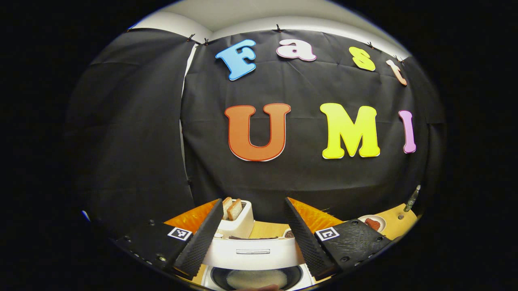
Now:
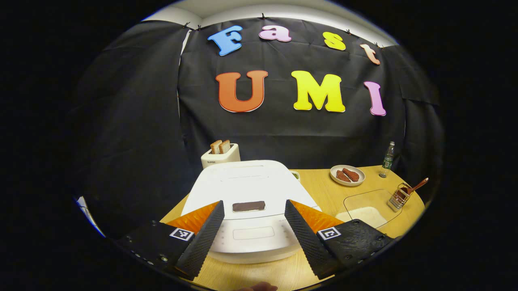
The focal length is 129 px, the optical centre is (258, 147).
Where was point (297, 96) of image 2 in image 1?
[327, 141]
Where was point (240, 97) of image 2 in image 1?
[255, 141]
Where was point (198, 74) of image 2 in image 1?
[204, 105]
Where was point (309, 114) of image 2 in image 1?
[340, 163]
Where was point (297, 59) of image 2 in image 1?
[325, 85]
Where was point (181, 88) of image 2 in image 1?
[185, 123]
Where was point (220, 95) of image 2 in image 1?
[231, 137]
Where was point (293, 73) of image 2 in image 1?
[322, 107]
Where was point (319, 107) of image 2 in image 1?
[352, 154]
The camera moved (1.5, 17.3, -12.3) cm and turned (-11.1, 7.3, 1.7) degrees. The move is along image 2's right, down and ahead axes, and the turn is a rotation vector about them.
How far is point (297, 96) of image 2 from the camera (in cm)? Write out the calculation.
In image 1: (327, 141)
Lens distortion: too large to triangulate
Depth by eye: about 62.0 cm
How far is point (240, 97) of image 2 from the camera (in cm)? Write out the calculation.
In image 1: (255, 141)
Lens distortion: too large to triangulate
Depth by eye: about 64.7 cm
